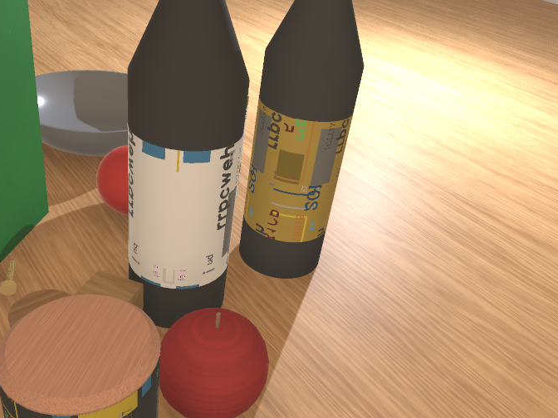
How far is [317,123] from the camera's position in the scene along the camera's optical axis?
39.2 cm

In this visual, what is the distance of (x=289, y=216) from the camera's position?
0.434m

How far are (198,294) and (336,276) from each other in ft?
0.481

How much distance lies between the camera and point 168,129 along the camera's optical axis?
1.031ft

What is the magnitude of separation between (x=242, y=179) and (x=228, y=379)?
1.093 ft

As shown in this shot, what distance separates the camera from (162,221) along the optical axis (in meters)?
0.349

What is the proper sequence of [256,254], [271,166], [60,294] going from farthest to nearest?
[256,254], [271,166], [60,294]

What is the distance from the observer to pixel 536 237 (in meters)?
0.595

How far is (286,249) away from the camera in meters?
0.452

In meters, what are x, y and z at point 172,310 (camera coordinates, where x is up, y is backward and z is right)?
(-0.075, -0.390, -0.079)

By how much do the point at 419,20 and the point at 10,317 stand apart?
1507mm

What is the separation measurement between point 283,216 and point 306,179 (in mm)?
38

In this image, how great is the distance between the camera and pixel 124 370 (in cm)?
21.3

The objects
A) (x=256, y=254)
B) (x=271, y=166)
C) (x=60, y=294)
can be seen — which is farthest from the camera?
(x=256, y=254)

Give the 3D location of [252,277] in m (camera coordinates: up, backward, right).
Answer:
(-0.060, -0.465, -0.024)

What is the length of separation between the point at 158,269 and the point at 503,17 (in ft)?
5.897

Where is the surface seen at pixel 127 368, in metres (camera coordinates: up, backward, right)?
(-0.065, -0.214, -0.061)

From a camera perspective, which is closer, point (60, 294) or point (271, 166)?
point (60, 294)

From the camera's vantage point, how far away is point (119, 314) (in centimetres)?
23.8

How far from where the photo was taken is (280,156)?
410mm
